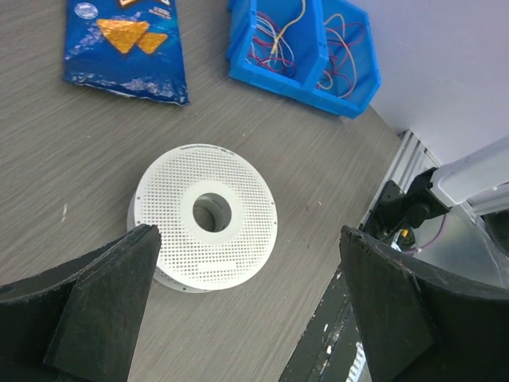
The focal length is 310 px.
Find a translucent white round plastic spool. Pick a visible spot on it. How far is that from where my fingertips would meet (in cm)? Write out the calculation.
Where the fingertips would meet: pixel (248, 230), depth ≈ 14.9 cm
Translucent white round plastic spool: pixel (207, 177), depth ≈ 42.8 cm
Forward = object depth - fingertip depth = 42.8 - 14.9 = 27.9 cm
Right of the fingertips ≈ -6.1 cm
Down from the fingertips ≈ -3.9 cm
Straight-line distance = sqrt(forward^2 + right^2 + down^2) = sqrt(27.9^2 + (-6.1)^2 + (-3.9)^2) = 28.8 cm
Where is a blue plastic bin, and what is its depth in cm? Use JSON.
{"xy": [306, 36], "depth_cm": 61.8}
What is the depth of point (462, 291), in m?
0.07
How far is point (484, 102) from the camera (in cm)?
70.7
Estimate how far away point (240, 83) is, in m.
0.60
